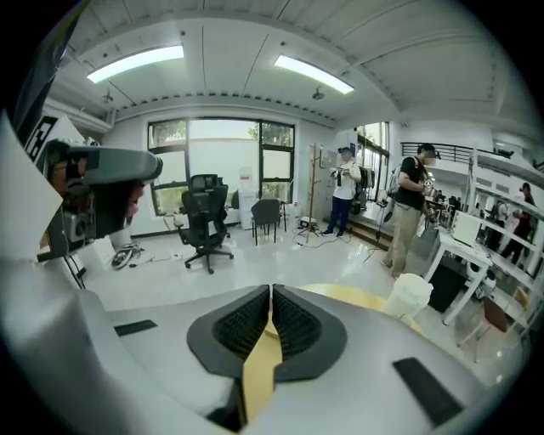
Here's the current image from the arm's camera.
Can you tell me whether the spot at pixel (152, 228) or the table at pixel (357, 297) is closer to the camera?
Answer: table at pixel (357, 297)
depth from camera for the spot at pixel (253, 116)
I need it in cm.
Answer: 245.5
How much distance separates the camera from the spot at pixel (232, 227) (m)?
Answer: 2.910
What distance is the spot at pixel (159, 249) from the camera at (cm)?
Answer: 185.6
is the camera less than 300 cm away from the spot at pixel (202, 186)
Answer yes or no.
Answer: yes
